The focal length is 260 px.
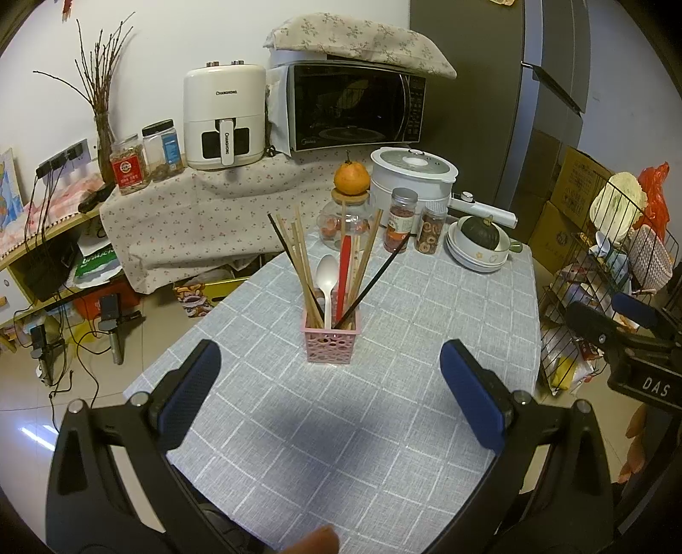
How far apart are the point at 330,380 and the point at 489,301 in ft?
1.262

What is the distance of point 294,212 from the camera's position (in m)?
0.789

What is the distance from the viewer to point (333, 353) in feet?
1.225

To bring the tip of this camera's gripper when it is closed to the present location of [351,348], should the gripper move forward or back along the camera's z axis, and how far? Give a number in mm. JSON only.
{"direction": "forward", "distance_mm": 233}

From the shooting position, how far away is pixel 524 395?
6.5 cm

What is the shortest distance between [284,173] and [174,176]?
312mm

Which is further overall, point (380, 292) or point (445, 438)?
point (380, 292)

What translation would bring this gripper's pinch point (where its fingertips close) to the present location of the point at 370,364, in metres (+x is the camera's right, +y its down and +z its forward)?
(0.066, 0.118, 0.267)

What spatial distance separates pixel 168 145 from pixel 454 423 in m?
0.851

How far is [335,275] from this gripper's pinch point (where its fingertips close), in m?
0.232

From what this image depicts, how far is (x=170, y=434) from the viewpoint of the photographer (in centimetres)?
6.3

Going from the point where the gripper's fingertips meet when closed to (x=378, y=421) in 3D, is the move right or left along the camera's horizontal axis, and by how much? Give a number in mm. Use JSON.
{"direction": "right", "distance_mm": 70}

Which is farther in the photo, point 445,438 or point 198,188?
point 198,188

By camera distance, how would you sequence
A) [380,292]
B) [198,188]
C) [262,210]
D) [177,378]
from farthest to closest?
[262,210]
[198,188]
[380,292]
[177,378]

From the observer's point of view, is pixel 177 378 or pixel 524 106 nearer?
pixel 177 378

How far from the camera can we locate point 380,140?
726 millimetres

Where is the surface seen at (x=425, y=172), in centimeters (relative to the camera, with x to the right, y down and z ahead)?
(22.8, -23.1, 56.8)

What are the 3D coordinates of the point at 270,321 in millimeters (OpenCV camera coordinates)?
(-106, 93, 454)

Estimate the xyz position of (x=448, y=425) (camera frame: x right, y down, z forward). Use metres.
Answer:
(0.177, 0.233, 0.310)

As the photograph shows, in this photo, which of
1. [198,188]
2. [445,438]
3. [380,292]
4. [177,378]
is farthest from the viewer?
[198,188]

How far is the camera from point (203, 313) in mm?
748

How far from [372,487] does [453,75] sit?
1.013 metres

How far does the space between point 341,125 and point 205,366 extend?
0.704 m

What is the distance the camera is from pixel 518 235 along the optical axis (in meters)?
0.928

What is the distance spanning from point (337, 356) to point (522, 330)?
1.303 ft

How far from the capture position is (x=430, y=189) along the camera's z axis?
1.841 feet

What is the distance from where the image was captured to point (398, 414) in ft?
1.087
